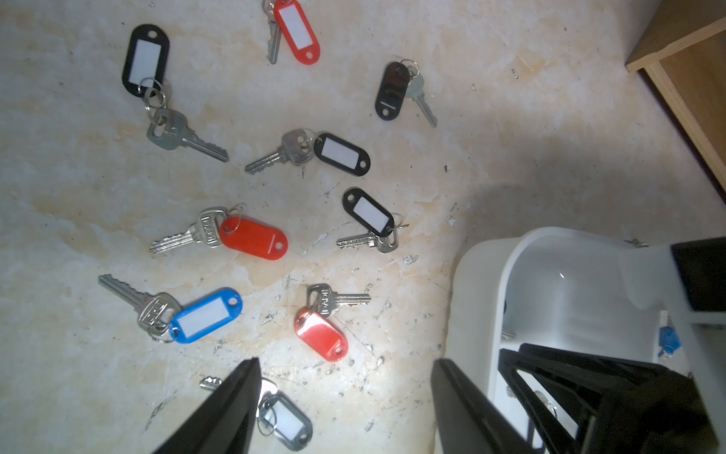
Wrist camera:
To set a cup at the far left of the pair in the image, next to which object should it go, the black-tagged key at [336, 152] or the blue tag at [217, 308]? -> the blue tag
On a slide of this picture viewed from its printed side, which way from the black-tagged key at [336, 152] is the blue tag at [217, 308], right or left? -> left
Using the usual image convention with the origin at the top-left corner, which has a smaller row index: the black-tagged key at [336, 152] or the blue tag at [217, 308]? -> the black-tagged key
